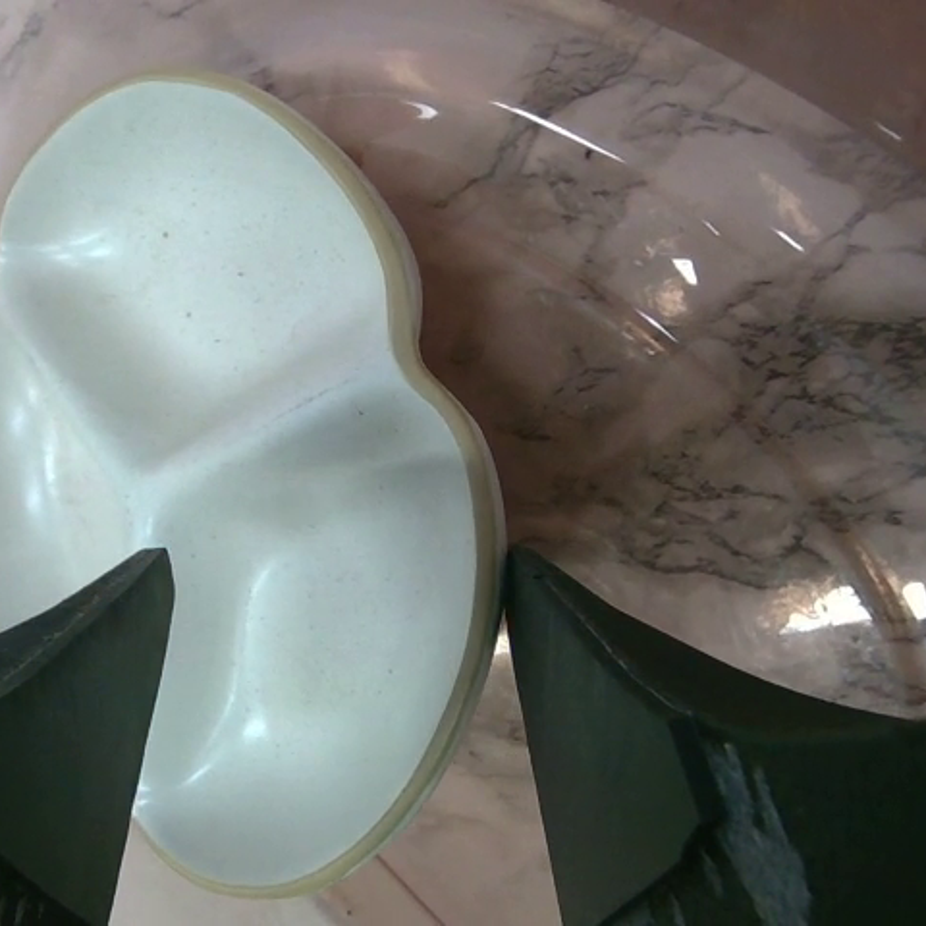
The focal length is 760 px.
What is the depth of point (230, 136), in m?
0.179
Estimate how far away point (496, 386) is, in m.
0.213
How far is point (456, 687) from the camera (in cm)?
15.2
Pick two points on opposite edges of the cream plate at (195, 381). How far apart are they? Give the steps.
Actual span: about 19.1 cm
Edges: (75, 117), (361, 860)
Span in the image = sqrt((361 - 75)^2 + (860 - 117)^2) = 796 px
